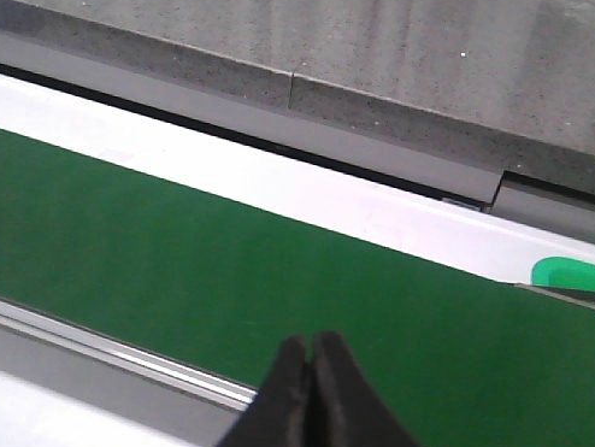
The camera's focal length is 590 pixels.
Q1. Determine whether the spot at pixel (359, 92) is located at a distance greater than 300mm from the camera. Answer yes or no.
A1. yes

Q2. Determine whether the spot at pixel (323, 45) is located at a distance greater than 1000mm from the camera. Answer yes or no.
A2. no

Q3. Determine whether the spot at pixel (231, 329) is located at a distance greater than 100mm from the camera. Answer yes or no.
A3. yes

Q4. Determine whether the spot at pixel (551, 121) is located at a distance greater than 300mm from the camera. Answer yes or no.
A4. yes

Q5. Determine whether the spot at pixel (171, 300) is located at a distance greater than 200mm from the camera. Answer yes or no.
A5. yes

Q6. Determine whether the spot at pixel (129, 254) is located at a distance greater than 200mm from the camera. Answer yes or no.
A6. yes

